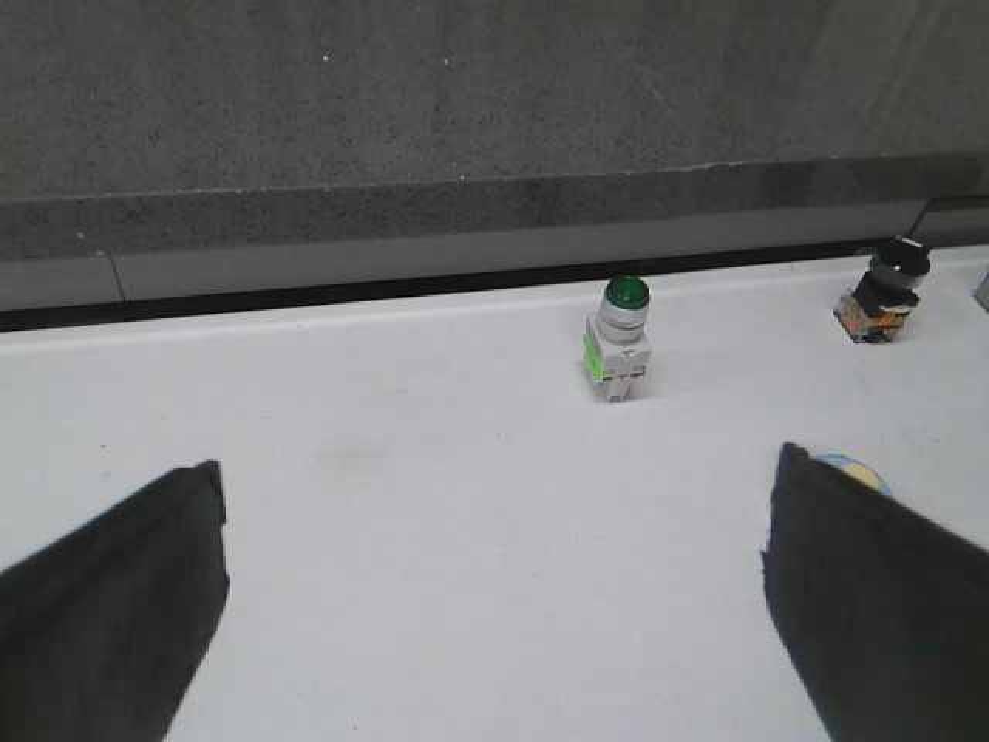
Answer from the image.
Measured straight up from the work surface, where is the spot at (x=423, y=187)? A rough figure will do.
The spot at (x=423, y=187) is 9 cm above the work surface.
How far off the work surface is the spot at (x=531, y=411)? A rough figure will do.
The spot at (x=531, y=411) is 0 cm above the work surface.
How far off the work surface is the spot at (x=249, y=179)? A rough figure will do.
Relative to the work surface, the height of the spot at (x=249, y=179) is 10 cm.
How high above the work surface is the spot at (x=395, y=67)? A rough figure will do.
The spot at (x=395, y=67) is 10 cm above the work surface.
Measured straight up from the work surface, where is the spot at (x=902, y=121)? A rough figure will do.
Relative to the work surface, the height of the spot at (x=902, y=121) is 10 cm.
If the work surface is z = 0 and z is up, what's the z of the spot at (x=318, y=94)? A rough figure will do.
The spot at (x=318, y=94) is 10 cm above the work surface.
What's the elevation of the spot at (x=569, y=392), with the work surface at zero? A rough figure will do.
Relative to the work surface, the height of the spot at (x=569, y=392) is 0 cm.
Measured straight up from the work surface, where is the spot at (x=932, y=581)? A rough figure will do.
The spot at (x=932, y=581) is 29 cm above the work surface.
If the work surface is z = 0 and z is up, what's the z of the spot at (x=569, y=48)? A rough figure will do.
Measured up from the work surface, the spot at (x=569, y=48) is at 9 cm.
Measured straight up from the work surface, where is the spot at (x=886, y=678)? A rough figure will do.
Relative to the work surface, the height of the spot at (x=886, y=678) is 28 cm.
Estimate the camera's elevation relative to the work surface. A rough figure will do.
The lens's height over the work surface is 35 cm.
